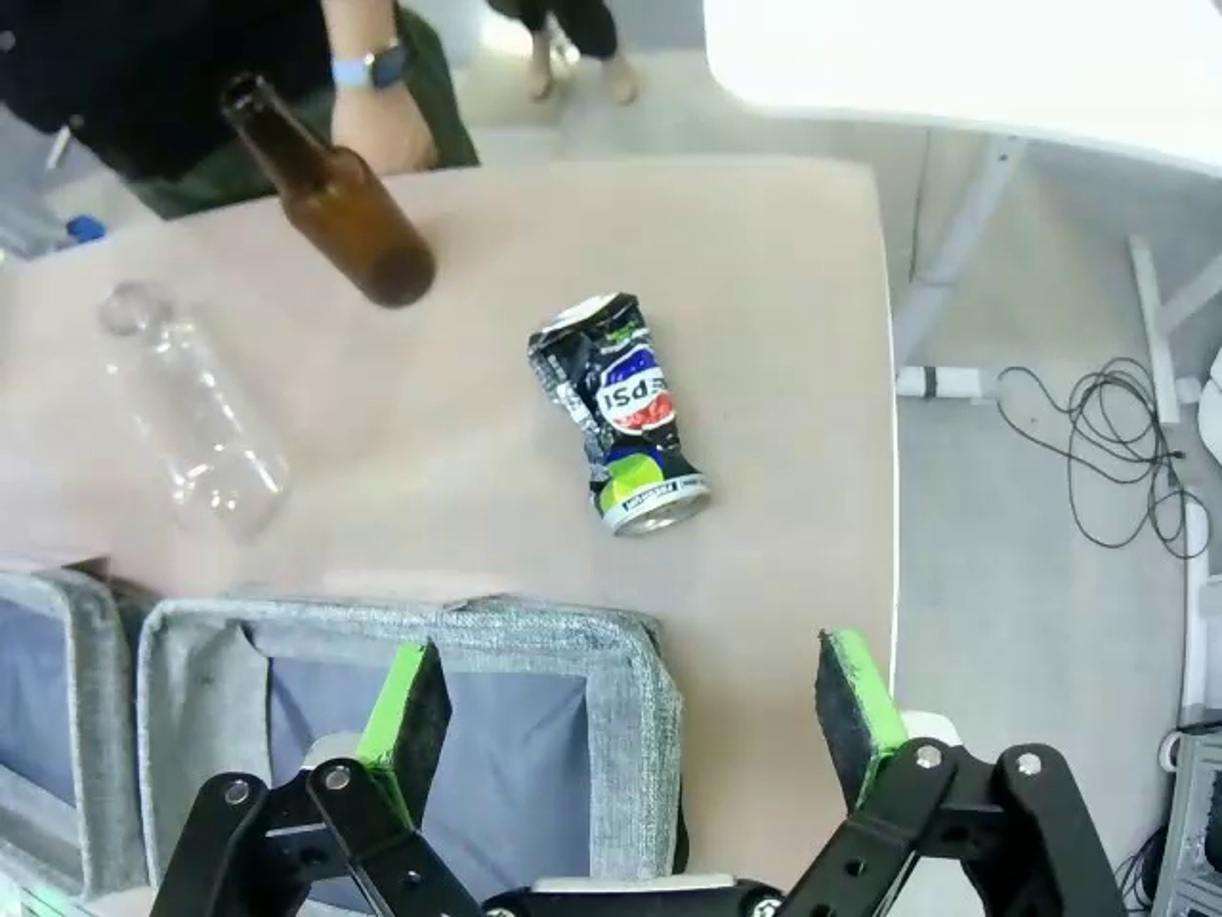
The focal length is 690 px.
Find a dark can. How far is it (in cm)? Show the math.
Location: (623, 413)
Endpoints: (581, 431), (672, 395)
Size in the image = sqrt((672 - 581)**2 + (431 - 395)**2) = 98 px
Real size ~ 5.2 cm
Distance from the camera = focal length * real size / size in the image = 690 * 5.2 / 98 = 36.6 cm
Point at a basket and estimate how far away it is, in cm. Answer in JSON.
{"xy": [480, 618], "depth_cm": 29.5}
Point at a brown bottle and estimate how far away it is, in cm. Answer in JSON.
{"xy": [340, 197], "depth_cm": 32.9}
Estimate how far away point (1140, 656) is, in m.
1.03
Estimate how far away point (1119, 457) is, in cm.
112.3
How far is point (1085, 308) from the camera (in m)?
1.20
